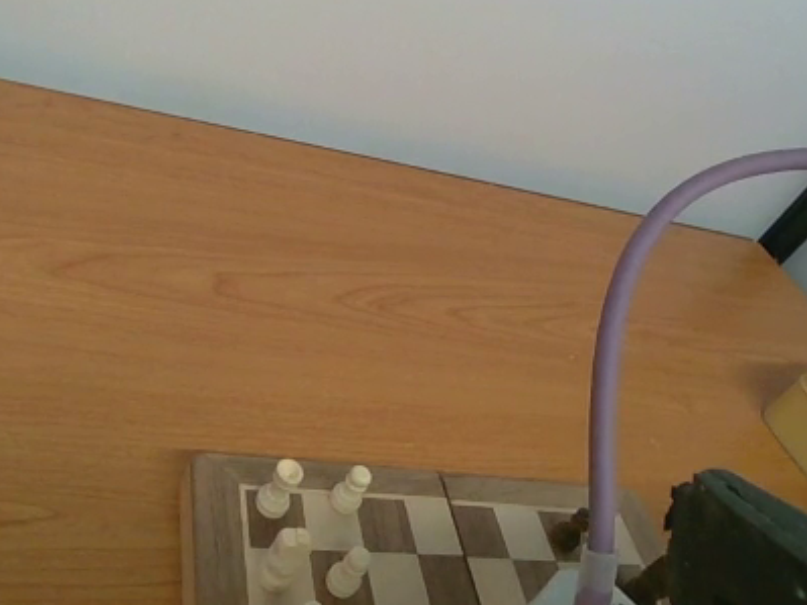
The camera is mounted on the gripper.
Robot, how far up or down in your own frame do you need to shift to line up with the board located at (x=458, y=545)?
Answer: 25.3 centimetres down
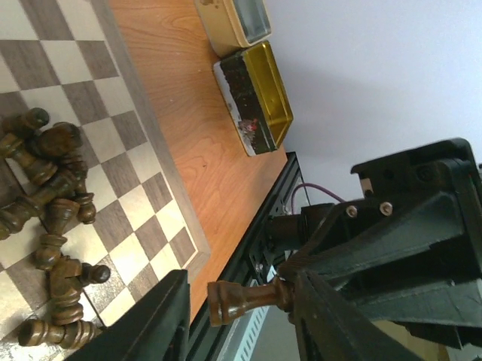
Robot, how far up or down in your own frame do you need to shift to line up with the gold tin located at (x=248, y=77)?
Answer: 2.8 centimetres up
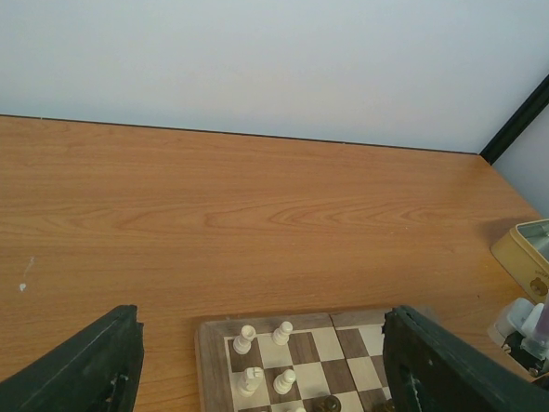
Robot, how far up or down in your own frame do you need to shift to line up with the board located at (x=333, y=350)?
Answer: 22.3 centimetres down
